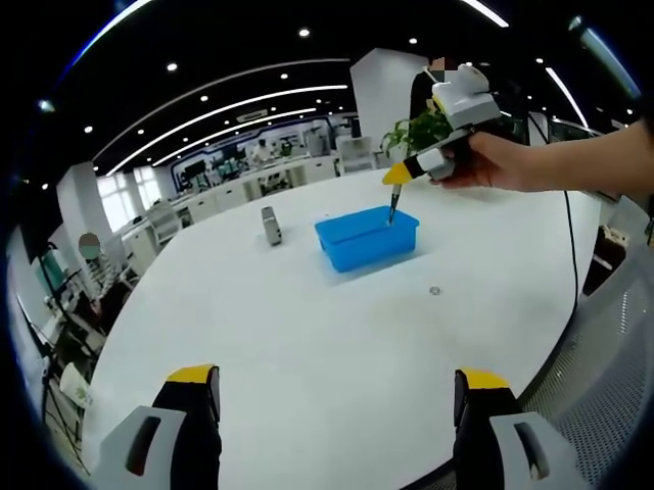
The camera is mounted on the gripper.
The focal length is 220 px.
Query: Which one's nearer, point column 451, row 337 or point column 500, row 387?
Result: point column 500, row 387
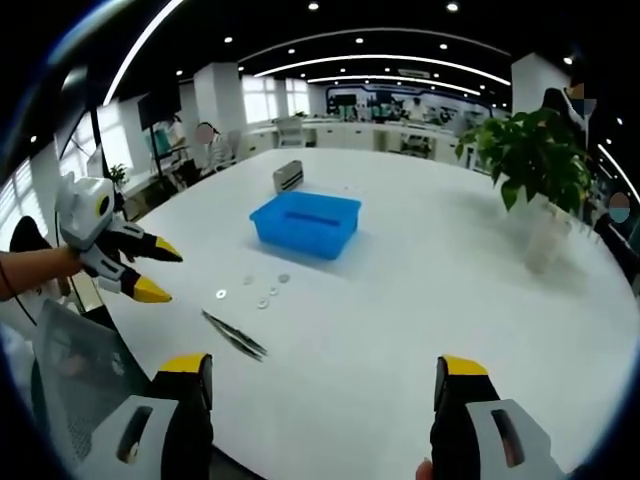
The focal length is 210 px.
Query: Which one's nearer, point column 231, row 332 or point column 377, row 132?
Result: point column 231, row 332
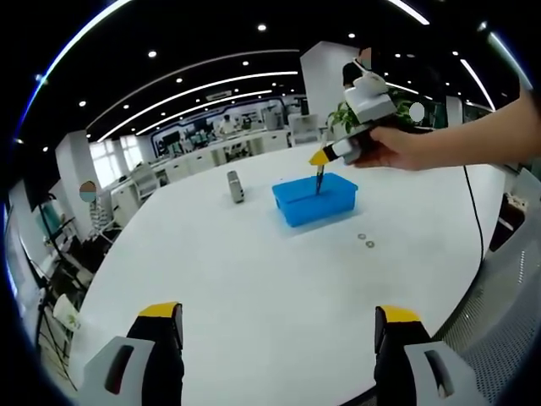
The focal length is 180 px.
Query: Which one's nearer, point column 296, row 155 or point column 354, row 241?
Result: point column 354, row 241
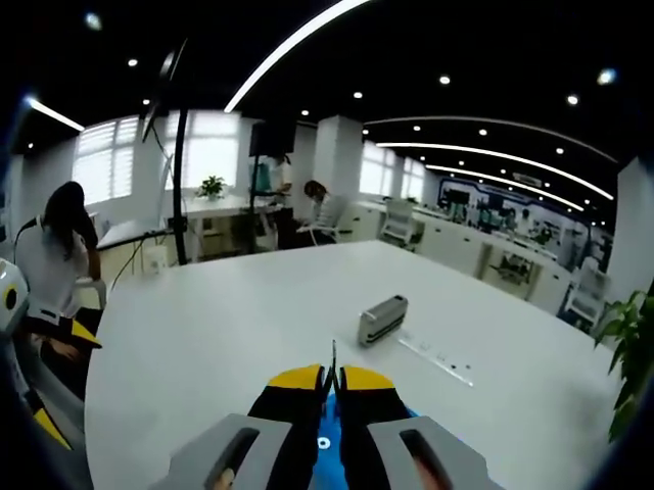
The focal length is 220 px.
Query: Which one's nearer, point column 324, row 231 or point column 510, row 218?
Result: point column 324, row 231
